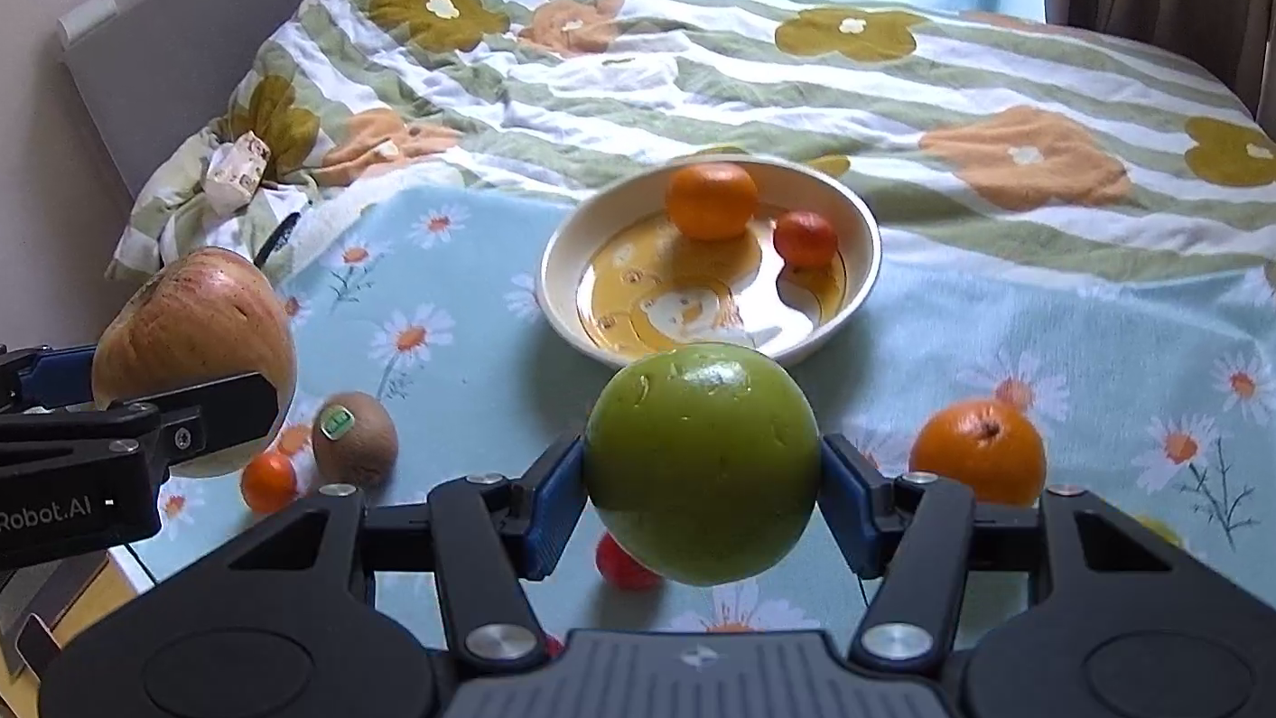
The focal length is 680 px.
Q: check: width of the green apple located at <704, 451> < 7 cm? (yes/no)
A: Yes
Q: How do the flowered quilt located at <1030, 153> and the green apple located at <704, 451> compare, which is closer to the camera? Use a full sentence.
A: Measured from the camera, the closer of the flowered quilt located at <1030, 153> and the green apple located at <704, 451> is the green apple.
Q: What's the range from the camera to the light blue daisy cloth located at <1166, 398>? I need it in centimetres. A rough figure will do. Use a full sentence.
A: The distance between the camera and the light blue daisy cloth located at <1166, 398> comes out to 30 cm.
